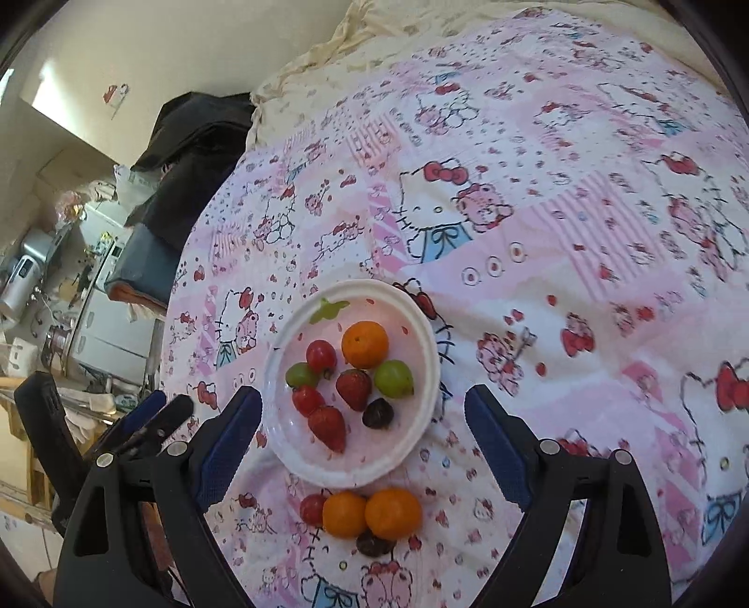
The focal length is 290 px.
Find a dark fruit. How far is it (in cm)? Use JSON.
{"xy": [378, 413], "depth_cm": 22.5}
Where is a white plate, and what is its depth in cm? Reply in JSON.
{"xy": [424, 351], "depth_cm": 22.5}
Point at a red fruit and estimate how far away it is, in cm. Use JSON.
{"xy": [311, 509], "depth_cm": 20.9}
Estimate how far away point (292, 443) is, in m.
0.261
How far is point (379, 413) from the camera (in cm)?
22.4
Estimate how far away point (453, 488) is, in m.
0.176
